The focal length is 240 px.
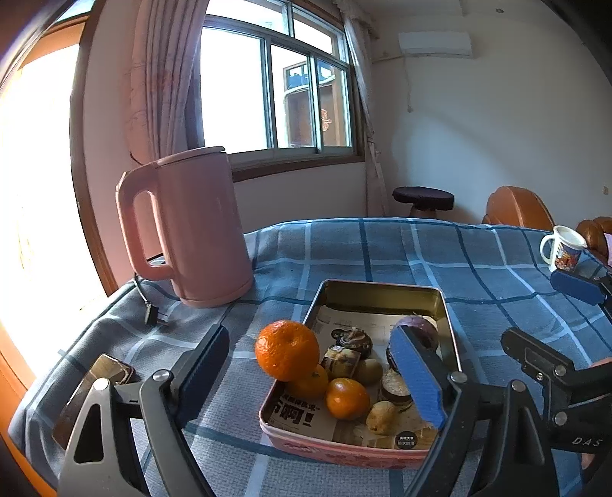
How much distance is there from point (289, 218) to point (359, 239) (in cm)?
119.2

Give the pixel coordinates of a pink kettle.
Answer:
(191, 229)

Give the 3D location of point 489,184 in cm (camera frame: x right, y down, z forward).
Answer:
(189.3, -83.2, 181.1)

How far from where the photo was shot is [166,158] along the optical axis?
23.8 cm

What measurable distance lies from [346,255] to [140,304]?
359 millimetres

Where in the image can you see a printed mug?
(564,249)

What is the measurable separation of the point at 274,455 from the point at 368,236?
1.249 feet

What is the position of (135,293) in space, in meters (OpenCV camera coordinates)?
(-0.292, 0.050, 0.318)

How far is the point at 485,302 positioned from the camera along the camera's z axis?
0.917 feet

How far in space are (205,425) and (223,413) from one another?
2.2 cm

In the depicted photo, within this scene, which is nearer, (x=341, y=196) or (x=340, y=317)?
(x=340, y=317)

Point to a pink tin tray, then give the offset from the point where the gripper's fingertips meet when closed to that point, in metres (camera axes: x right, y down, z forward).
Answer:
[378,285], offset (0.086, -0.008, 0.146)

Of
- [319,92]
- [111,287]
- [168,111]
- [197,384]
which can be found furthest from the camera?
[319,92]

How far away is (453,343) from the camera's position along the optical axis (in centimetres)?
17.6

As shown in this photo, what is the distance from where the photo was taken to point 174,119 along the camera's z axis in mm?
683

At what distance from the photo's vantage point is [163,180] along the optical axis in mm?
249

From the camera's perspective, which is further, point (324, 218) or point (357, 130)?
point (357, 130)

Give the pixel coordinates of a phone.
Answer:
(80, 399)

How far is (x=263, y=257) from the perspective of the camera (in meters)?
0.436

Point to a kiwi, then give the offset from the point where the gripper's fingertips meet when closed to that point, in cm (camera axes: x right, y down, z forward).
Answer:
[369, 371], offset (5.6, 6.3, 6.3)

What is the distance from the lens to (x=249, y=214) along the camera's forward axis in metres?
1.282

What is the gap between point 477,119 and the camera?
158.2 cm
